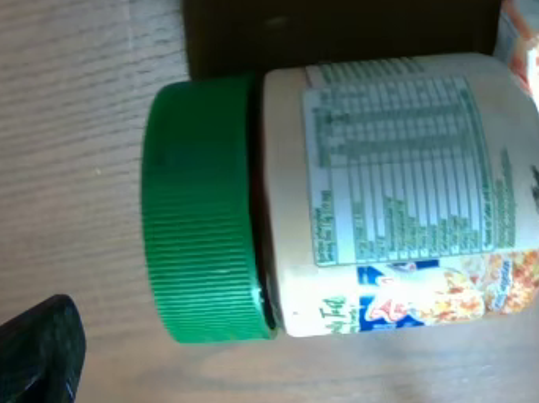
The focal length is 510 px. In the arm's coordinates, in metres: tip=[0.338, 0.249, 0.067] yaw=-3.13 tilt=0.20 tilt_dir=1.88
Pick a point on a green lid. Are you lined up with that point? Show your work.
Green lid: pixel (196, 169)
Where the gripper would land: (322, 288)
Error right in the image ≈ -0.025 m
Error up in the image ≈ 0.018 m
Image right, in the arm's axes = (cos(yaw), sin(yaw)) = (cos(-3.13), sin(-3.13)) = (-1.000, -0.012)
Image up, in the arm's axes = (-sin(yaw), cos(yaw)) = (0.012, -1.000)
Move = error right × image right + error up × image up = -0.025 × (-1.000, -0.012) + 0.018 × (0.012, -1.000) = (0.025, -0.018) m
Target = tip + move = (0.338, 0.249) + (0.025, -0.018) = (0.363, 0.231) m
Distance to move = √(0.025² + (-0.018)²) = 0.031 m
Lined up (within 0.02 m)? 0.031 ≥ 0.02, so no
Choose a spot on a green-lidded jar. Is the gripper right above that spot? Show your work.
Green-lidded jar: pixel (350, 184)
Where the gripper would land: (322, 288)
Error right in the image ≈ 0.006 m
Error up in the image ≈ 0.019 m
Image right, in the arm's axes = (cos(yaw), sin(yaw)) = (cos(-3.13), sin(-3.13)) = (-1.000, -0.012)
Image up, in the arm's axes = (-sin(yaw), cos(yaw)) = (0.012, -1.000)
Move = error right × image right + error up × image up = 0.006 × (-1.000, -0.012) + 0.019 × (0.012, -1.000) = (-0.006, -0.019) m
Target = tip + move = (0.338, 0.249) + (-0.006, -0.019) = (0.332, 0.230) m
Distance to move = √((-0.006)² + (-0.019)²) = 0.01992 m
Lined up (within 0.02 m)? 0.01992 < 0.02, so yes
